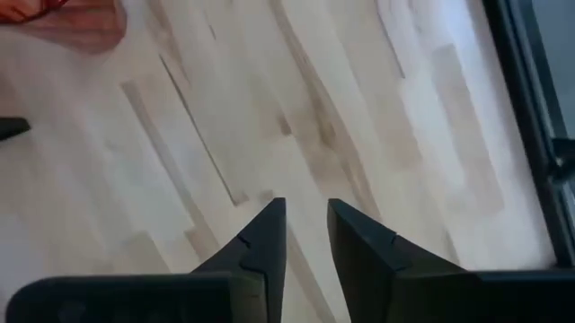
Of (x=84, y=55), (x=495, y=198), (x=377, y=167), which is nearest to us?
(x=84, y=55)

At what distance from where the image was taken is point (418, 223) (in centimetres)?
35.7

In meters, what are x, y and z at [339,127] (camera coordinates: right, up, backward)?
(0.059, 0.037, -0.324)

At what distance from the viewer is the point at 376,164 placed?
1.108 ft

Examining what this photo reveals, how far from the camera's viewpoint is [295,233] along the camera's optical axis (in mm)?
325

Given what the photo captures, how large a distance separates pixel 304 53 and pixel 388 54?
0.099m

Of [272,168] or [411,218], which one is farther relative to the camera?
[411,218]

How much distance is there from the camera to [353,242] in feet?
0.267

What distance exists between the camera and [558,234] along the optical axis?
0.393m

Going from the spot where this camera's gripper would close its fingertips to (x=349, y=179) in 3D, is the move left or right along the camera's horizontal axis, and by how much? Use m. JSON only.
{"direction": "right", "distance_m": 0.063}

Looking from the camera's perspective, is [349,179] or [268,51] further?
[349,179]

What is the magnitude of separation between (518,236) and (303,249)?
1.001 ft

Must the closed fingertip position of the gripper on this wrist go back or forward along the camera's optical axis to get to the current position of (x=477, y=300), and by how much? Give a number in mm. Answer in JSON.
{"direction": "back", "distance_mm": 70}

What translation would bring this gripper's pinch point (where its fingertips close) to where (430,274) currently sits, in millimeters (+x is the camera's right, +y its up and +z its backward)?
(18, -4, 52)

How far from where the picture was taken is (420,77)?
33.9 centimetres

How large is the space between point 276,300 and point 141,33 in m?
0.287

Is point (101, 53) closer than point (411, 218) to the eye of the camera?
Yes

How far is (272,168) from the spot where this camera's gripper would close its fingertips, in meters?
0.205

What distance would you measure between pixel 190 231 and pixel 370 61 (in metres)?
0.267

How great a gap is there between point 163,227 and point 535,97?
0.456m

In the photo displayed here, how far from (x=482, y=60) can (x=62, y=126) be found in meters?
0.467

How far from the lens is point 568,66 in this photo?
384 mm

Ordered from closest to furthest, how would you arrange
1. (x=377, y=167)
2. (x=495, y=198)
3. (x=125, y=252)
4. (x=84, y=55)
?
(x=84, y=55), (x=125, y=252), (x=377, y=167), (x=495, y=198)

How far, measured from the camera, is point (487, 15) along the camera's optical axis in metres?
0.349

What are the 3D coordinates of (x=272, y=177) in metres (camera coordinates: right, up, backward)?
(-0.014, -0.017, -0.313)

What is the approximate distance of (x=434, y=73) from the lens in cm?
34.2

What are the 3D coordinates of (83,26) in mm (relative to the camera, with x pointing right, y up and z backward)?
(-185, 123, -264)
